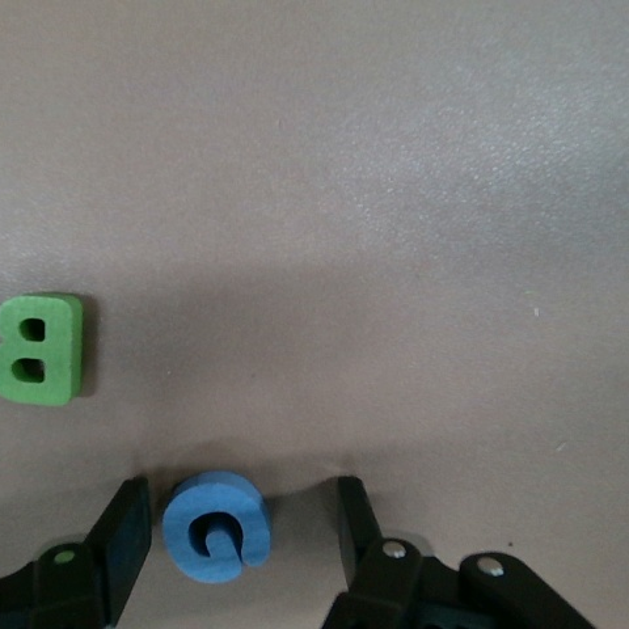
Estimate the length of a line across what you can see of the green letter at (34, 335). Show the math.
True size ~ 3.1 cm
Edge pixels: (34, 295), (34, 402)
Size in pixels = 402 - 295 = 107 px
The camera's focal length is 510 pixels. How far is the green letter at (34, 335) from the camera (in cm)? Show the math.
Depth = focal length * true size / size in pixels = 510 * 3.1 / 107 = 14.8 cm
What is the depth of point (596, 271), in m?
0.14
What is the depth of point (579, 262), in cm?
14.2
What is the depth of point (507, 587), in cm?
9.8
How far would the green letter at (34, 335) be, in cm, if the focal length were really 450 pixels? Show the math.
Depth = focal length * true size / size in pixels = 450 * 3.1 / 107 = 13.0 cm
